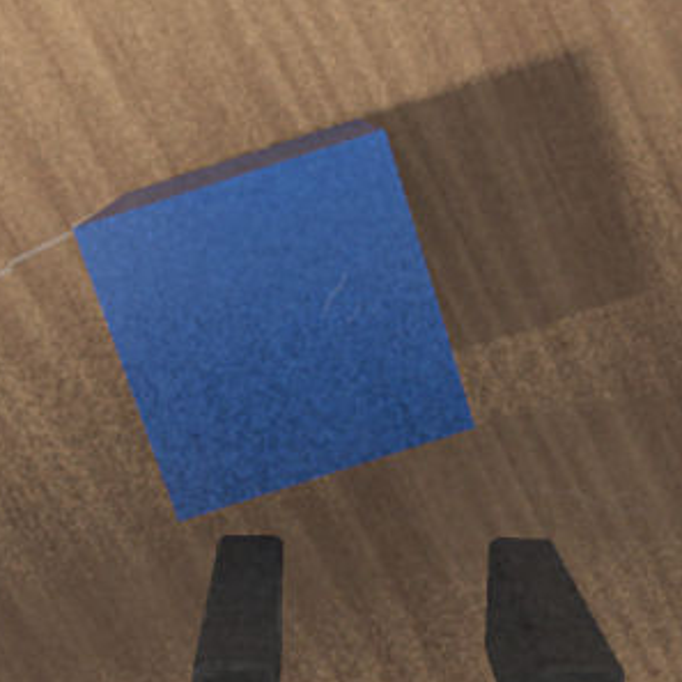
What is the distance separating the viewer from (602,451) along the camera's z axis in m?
0.135

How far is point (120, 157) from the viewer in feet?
0.395

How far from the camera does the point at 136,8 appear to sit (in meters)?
0.116

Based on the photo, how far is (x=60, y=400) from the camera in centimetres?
12.8

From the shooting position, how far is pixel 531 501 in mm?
136

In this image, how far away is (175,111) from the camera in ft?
0.392

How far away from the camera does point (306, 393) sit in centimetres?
9.7

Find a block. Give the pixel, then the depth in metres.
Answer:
(274, 318), 0.095 metres

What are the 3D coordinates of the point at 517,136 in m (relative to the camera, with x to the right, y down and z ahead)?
(0.023, -0.026, 0.123)

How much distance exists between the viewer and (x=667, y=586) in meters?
0.141

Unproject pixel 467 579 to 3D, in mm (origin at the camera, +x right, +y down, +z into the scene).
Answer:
(17, 33, 138)
